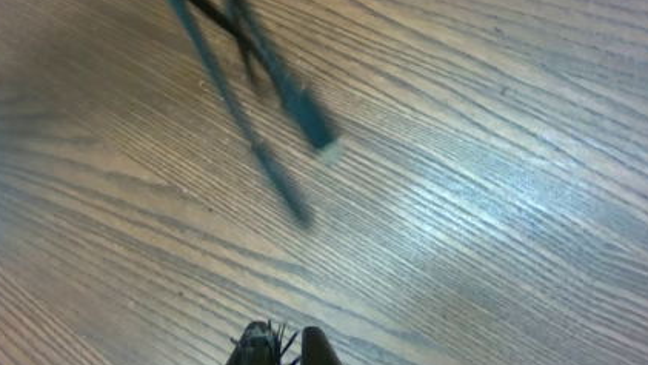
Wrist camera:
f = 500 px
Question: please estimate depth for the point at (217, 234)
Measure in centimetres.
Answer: 31.5 centimetres, roughly.

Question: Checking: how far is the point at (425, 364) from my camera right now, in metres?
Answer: Its depth is about 0.275 metres.

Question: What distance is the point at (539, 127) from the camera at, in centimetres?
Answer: Maybe 27.5 centimetres.

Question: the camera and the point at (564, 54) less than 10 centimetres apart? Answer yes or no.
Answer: No

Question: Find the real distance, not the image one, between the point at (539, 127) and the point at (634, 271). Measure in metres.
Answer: Approximately 0.085 metres.

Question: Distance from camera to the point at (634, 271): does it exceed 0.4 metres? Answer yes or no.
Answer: No

